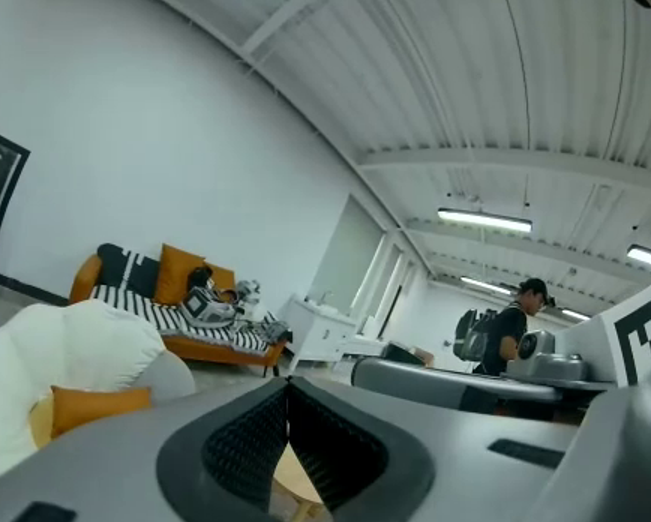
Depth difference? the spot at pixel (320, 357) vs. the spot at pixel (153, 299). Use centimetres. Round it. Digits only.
137
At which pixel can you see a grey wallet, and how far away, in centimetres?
Not in frame.
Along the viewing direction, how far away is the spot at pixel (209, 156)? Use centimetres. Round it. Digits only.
177
